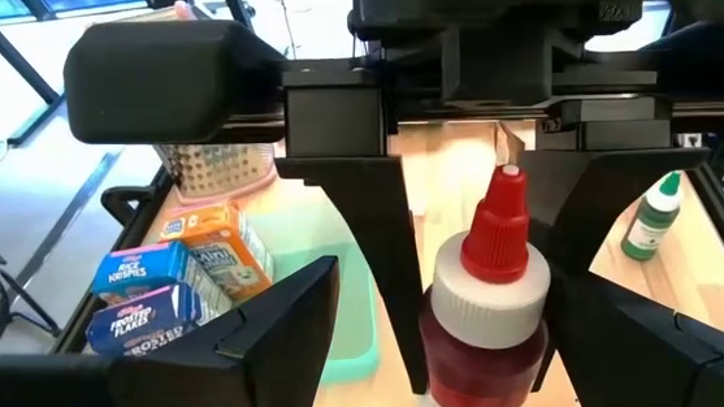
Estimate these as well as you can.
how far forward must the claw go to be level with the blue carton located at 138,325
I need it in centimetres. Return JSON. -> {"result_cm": 18.3}
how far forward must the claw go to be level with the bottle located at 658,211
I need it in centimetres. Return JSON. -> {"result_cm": 27.5}
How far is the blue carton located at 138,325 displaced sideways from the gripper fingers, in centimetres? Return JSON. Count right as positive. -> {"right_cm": -22.1}
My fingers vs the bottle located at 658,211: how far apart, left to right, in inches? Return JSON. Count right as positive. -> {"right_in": 9.2}
